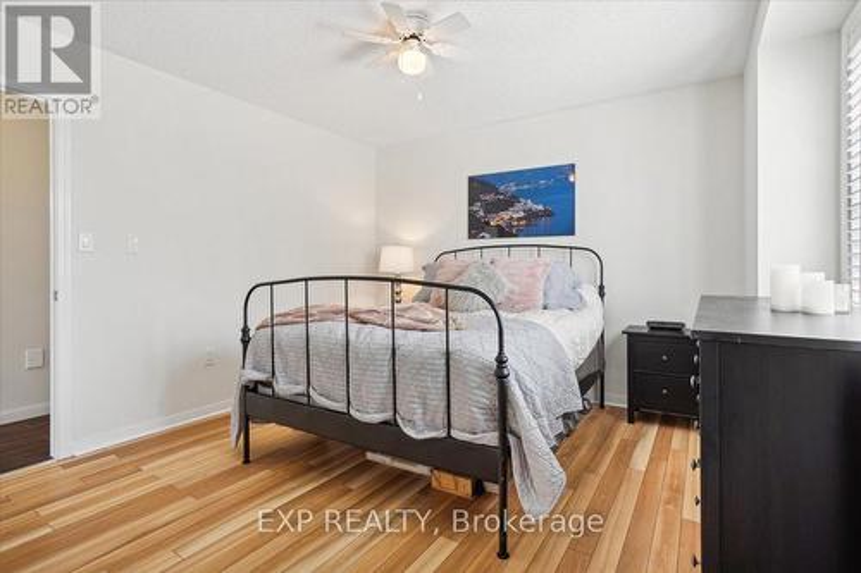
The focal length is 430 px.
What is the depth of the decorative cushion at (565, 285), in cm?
289.3
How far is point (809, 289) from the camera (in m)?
1.311
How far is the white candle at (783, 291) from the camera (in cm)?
139.3
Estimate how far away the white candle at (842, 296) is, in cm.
134.7
